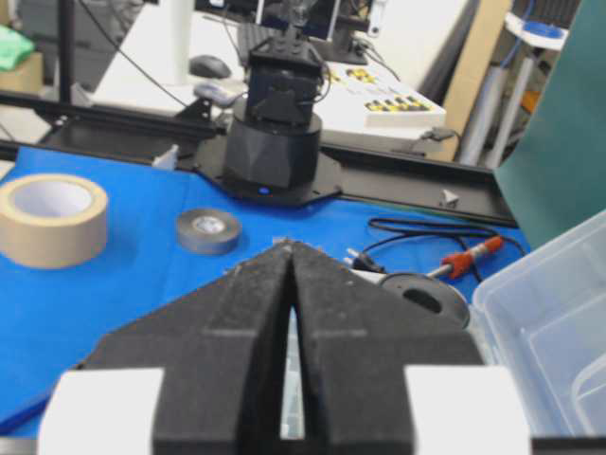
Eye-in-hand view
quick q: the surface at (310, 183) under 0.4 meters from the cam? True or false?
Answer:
false
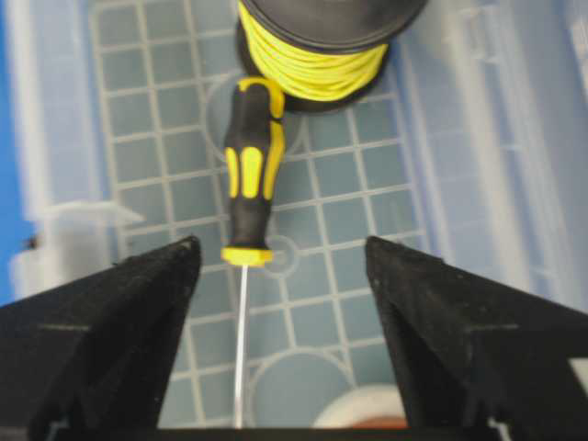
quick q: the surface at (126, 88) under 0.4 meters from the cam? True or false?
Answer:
true
